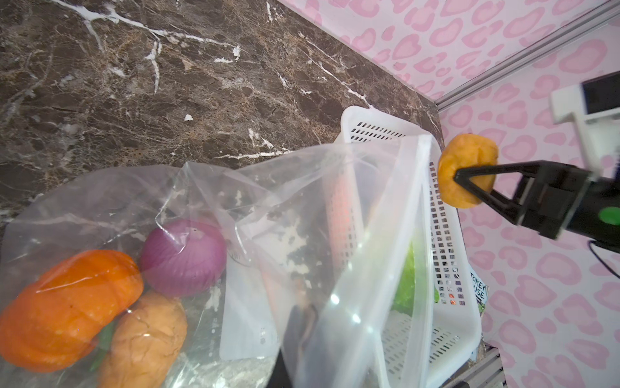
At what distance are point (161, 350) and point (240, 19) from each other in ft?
1.445

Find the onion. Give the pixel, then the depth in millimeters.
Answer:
(182, 257), 205 millimeters

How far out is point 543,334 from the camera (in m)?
0.544

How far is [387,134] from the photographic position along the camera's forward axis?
0.377 metres

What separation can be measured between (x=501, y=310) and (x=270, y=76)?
829 mm

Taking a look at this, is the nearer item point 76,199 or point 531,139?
point 76,199

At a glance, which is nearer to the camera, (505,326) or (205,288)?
(205,288)

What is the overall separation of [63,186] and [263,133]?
229 mm

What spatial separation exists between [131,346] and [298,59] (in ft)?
1.497

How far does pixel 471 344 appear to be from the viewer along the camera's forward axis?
0.337 metres

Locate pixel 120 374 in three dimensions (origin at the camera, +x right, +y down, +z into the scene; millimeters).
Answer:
(-140, 131, 168)

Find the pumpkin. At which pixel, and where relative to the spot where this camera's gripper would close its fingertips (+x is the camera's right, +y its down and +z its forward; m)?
(67, 309), offset (-0.159, 0.023, 0.053)

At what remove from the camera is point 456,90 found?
72.7 centimetres

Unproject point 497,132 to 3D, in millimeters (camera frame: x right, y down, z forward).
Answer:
(591, -173, 656)

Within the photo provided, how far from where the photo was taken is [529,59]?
1.944ft

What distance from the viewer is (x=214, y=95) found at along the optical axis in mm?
311

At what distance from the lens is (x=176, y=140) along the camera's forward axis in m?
0.271

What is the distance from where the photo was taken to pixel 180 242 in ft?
0.692
